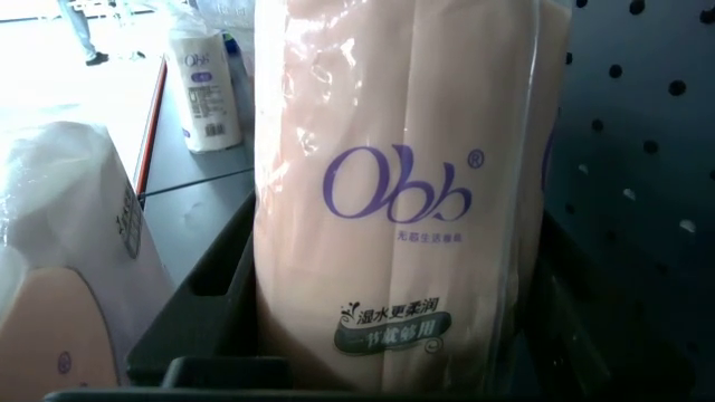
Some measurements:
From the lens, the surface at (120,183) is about 6.1 inches away.
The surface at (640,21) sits 6.1 inches from the camera.
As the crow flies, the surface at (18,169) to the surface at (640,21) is 9.8 inches.
